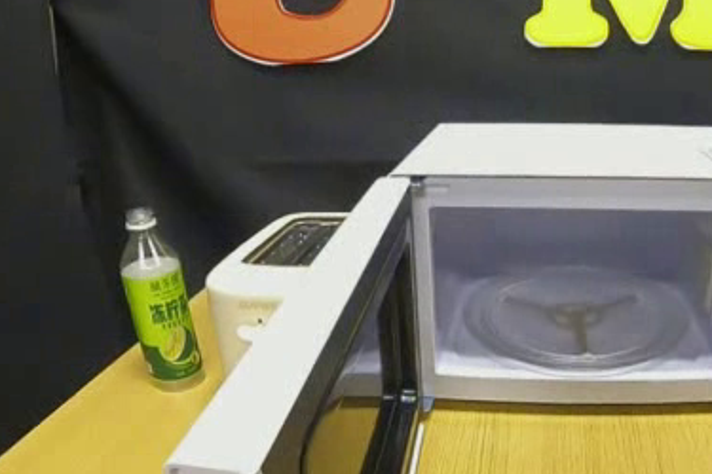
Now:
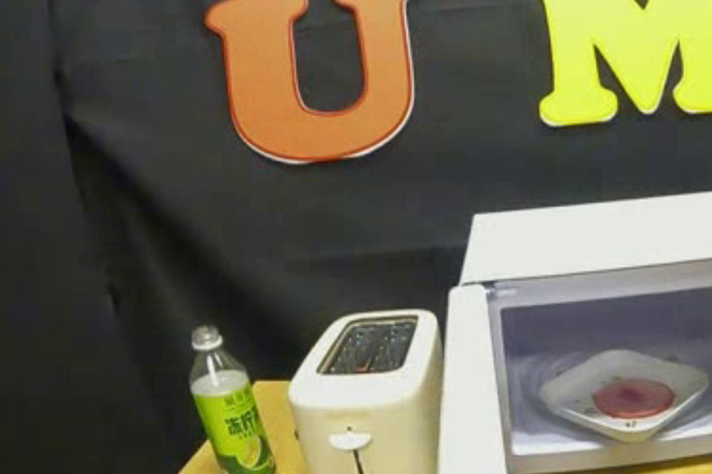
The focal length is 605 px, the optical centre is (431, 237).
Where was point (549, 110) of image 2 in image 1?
[535, 30]
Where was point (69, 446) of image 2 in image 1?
[21, 339]
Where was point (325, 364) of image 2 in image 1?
[254, 256]
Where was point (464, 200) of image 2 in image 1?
[435, 113]
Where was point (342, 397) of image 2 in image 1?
[257, 286]
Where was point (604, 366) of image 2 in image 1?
[549, 294]
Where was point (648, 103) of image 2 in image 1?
[642, 33]
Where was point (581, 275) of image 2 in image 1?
[514, 178]
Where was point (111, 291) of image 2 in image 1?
[80, 187]
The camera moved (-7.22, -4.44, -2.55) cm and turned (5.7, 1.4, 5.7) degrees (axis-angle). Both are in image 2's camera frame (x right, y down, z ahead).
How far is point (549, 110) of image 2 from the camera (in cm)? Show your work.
Match in image 1: (535, 30)
Lens distortion: too large to triangulate
Depth ~ 81.3 cm
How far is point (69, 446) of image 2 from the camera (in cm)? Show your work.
Match in image 1: (21, 339)
Lens distortion: too large to triangulate
Depth ~ 73.0 cm
